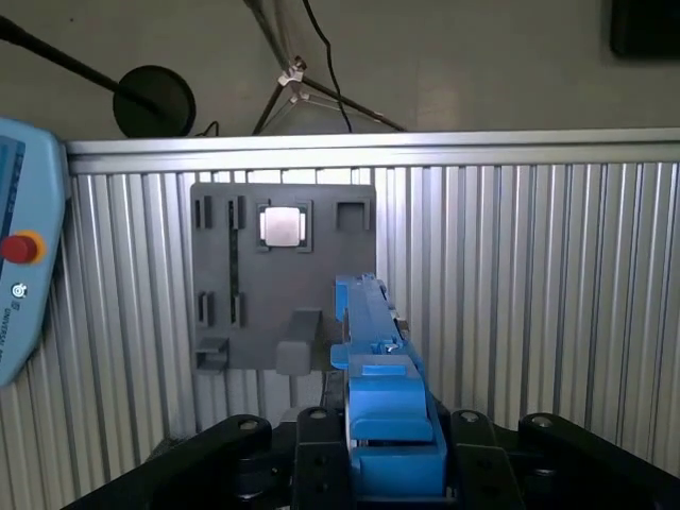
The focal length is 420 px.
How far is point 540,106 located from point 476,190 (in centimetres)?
95.0

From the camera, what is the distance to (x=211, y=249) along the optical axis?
0.47 m

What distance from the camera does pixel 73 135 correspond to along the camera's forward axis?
1267 millimetres

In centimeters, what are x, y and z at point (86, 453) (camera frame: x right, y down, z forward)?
(-31.9, 24.5, 51.5)

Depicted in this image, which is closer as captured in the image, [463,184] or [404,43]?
[463,184]

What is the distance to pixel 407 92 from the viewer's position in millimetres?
1221

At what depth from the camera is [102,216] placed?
1.560 feet

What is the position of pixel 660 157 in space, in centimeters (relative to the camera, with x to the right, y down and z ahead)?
(35.9, -11.2, 46.5)

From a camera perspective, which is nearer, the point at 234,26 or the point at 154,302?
the point at 154,302

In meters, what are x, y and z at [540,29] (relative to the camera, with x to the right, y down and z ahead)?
(0.577, -0.664, 1.198)

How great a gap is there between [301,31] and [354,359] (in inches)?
50.82

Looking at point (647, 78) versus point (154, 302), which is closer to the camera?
point (154, 302)

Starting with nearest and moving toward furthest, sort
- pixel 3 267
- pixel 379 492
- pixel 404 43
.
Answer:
pixel 379 492 < pixel 3 267 < pixel 404 43

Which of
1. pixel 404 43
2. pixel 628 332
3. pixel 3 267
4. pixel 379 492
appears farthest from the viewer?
pixel 404 43

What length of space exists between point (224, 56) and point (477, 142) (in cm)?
102.3

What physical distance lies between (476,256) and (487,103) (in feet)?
3.00

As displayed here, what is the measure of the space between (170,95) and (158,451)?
1.07m

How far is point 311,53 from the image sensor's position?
1.21m

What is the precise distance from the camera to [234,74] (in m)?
1.23

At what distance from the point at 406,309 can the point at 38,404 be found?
464 millimetres

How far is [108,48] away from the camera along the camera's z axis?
1.23 m

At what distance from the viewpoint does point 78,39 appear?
122.9 centimetres

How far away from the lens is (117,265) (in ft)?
1.59
